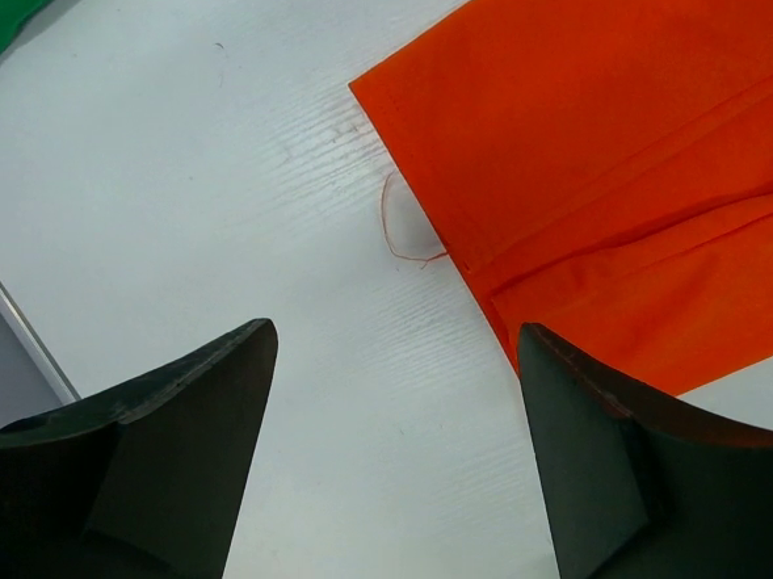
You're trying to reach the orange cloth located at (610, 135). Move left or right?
Right
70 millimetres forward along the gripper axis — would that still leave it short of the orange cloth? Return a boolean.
True
